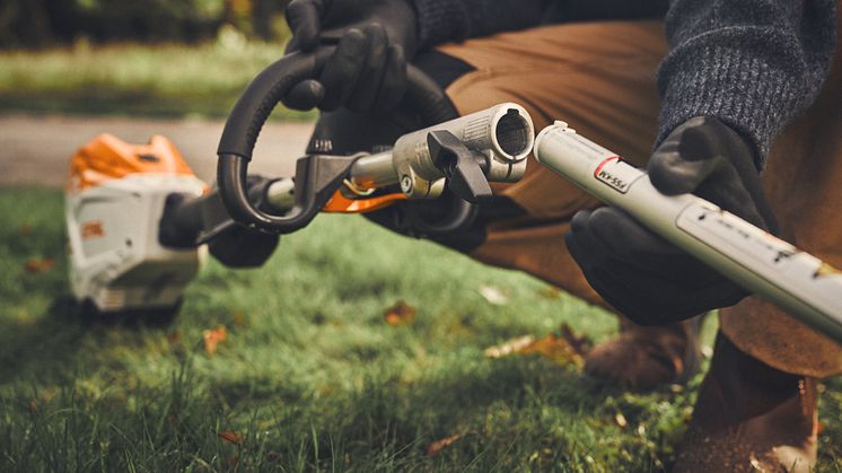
At what distance from the camera does the ribbed knit cuff at pixel [728, 94] appear, in metres? Leave out the unit. -> 0.86
Straight-line distance, the brown leather boot at pixel [647, 356] to the black rubber grip at pixel [264, 106], in metres? Leave out the unit. -> 0.54
Who's closer to the camera, point [248, 243] or the black rubber grip at pixel [264, 106]? -> black rubber grip at pixel [264, 106]
distance point [672, 374] and the orange trim at pixel [123, 160]
Use metres. Leave out the unit. -> 0.69
Looking at this photo, would you say the black work glove at pixel [657, 260] is nearer to the camera than the orange trim at pixel [123, 160]? Return a boolean. -> True
Is the brown leather boot at pixel [647, 356] more than 0.59 meters from where the picture was taken? Return a boolean. -> True
